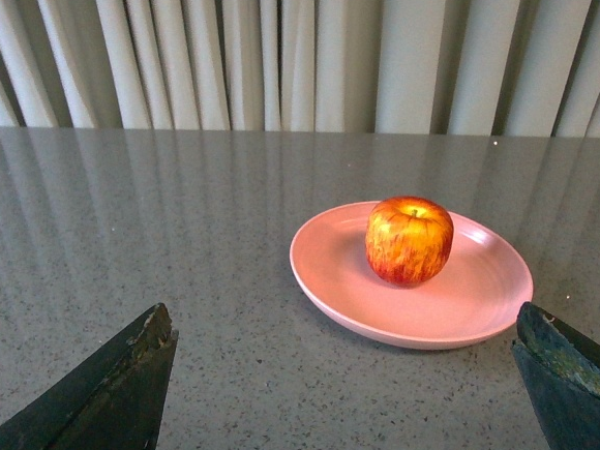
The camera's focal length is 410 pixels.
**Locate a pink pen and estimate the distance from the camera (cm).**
no pink pen visible

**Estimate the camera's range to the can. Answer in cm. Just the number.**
not in frame

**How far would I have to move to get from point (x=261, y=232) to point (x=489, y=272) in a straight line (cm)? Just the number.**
21.8

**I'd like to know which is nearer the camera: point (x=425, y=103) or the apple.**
apple

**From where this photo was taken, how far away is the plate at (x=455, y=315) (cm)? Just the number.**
31.6

